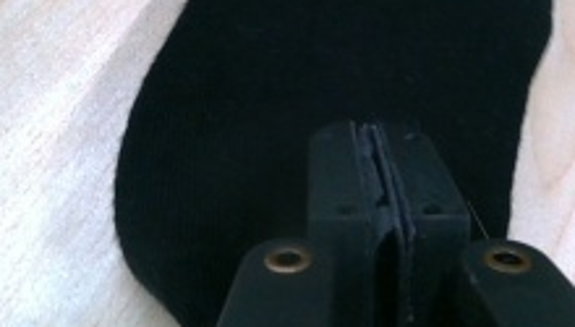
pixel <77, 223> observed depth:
100 mm.
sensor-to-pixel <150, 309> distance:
92 mm.
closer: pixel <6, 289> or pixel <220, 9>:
Pixel <6, 289>.
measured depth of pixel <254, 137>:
99 mm.
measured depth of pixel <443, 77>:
124 mm.
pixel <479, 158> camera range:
114 mm.
